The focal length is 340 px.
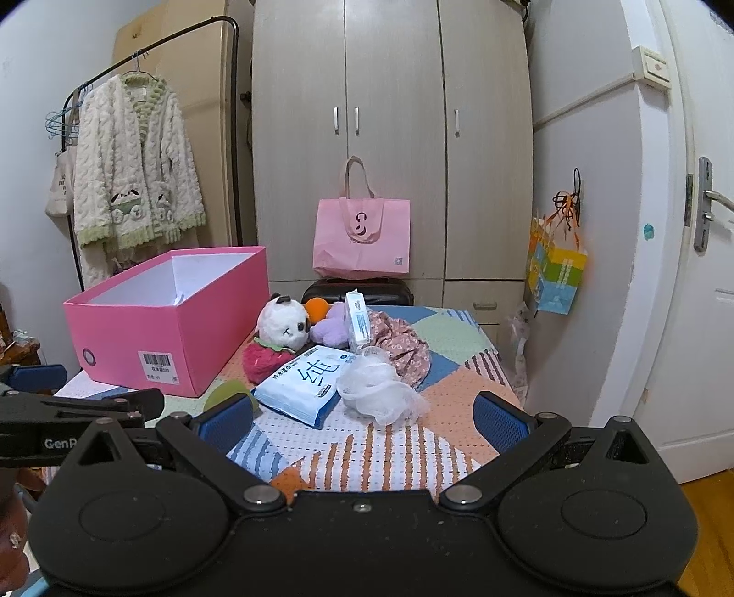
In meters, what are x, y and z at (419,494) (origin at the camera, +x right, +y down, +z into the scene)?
(0.011, 0.033, 0.058)

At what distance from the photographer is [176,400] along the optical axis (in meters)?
0.34

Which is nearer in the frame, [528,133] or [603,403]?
[603,403]

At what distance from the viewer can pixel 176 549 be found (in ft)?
0.12

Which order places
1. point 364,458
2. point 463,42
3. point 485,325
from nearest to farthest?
point 364,458 < point 463,42 < point 485,325

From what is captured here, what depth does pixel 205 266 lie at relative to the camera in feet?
1.90

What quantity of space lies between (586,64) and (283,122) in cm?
103.1

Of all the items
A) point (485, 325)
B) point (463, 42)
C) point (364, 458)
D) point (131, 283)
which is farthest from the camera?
point (485, 325)

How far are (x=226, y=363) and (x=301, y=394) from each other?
0.14 m

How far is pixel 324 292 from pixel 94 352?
81.4cm

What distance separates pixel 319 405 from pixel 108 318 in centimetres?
25.8

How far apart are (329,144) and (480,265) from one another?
0.72 m

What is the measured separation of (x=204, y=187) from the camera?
49.94 inches

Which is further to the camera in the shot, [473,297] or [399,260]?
[473,297]

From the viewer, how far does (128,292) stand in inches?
17.85

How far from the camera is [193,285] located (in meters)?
0.59

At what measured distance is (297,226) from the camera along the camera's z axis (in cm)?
121.4

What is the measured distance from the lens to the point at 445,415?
0.32 m

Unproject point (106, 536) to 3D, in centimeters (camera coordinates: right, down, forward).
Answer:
(-4.2, 3.6, 3.5)

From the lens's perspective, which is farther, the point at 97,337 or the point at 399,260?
the point at 399,260

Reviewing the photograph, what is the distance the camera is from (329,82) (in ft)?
3.32

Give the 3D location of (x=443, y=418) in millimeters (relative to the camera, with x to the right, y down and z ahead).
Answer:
(79, 97, 316)

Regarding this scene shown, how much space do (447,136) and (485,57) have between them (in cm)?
38.2
